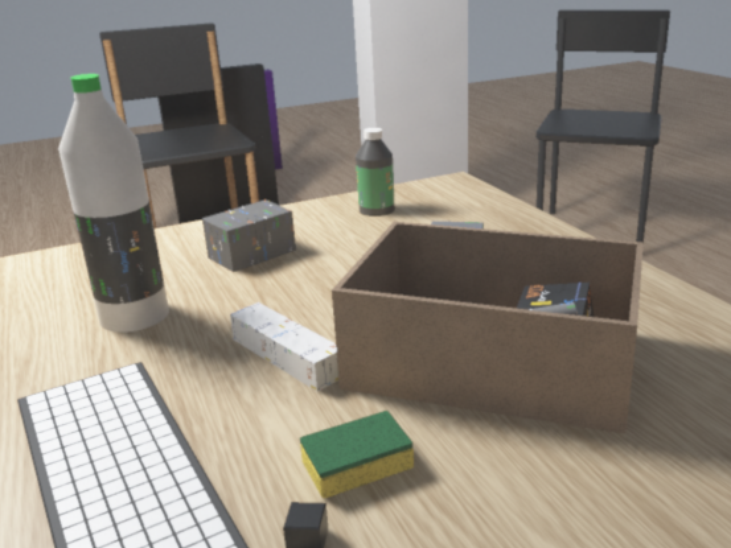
(1) Looking at this photo, what's the depth of the bottle located at (374, 176)? Answer in m.
Solution: The depth is 1.251 m.
(2) Depth reading at the keyboard located at (144, 530)? Answer in m.
Solution: 0.616 m or so.
(3) How far into the scene is the point at (148, 478), counting from the camera? Answer in m.
Solution: I'd say 0.673 m.
(4) What's the camera-distance offset of the box located at (249, 235) beyond the point at (378, 271)? Answer in m.
Solution: It's 0.230 m deeper.
(5) From the camera's point of view, is the point at (56, 502) or the point at (533, 260) farther away?
Solution: The point at (533, 260) is more distant.
(6) What is the distance between the camera and the point at (582, 340)? Answer in m.
Solution: About 0.680 m.
(7) Determine whether the point at (529, 410) is located at a distance greater than 2 m from the camera. Answer yes or no.
Solution: No
